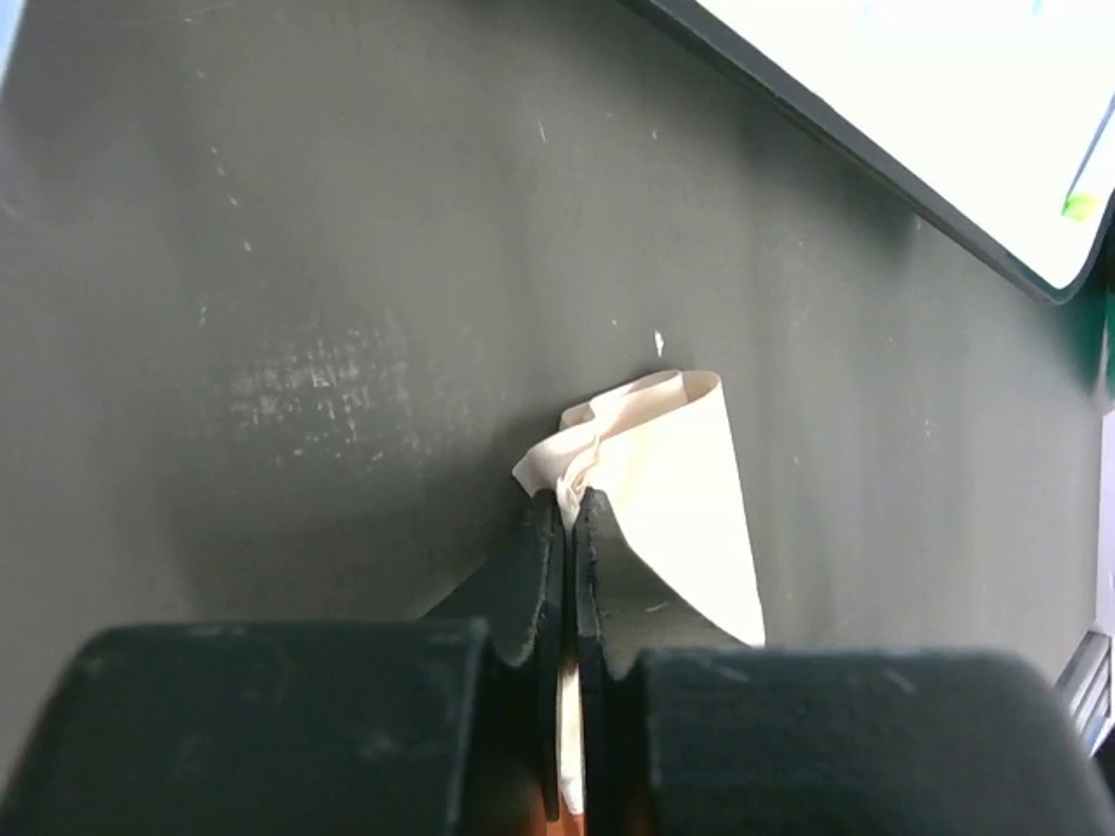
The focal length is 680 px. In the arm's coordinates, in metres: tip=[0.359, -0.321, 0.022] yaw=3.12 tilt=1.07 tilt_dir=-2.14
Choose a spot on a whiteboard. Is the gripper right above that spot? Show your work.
Whiteboard: at (988, 94)
Where the gripper would land: (552, 503)
Error right in the image ≈ 0.093 m
Error up in the image ≈ 0.100 m
Image right, in the arm's axes = (cos(yaw), sin(yaw)) = (cos(3.12), sin(3.12)) = (-1.000, 0.022)
Image up, in the arm's axes = (-sin(yaw), cos(yaw)) = (-0.022, -1.000)
Move = error right × image right + error up × image up = 0.093 × (-1.000, 0.022) + 0.100 × (-0.022, -1.000) = (-0.095, -0.098) m
Target = tip + move = (0.359, -0.321) + (-0.095, -0.098) = (0.264, -0.419) m
Length of the move = √((-0.095)² + (-0.098)²) = 0.136 m
Lined up (within 0.02 m)? 0.136 ≥ 0.02, so no
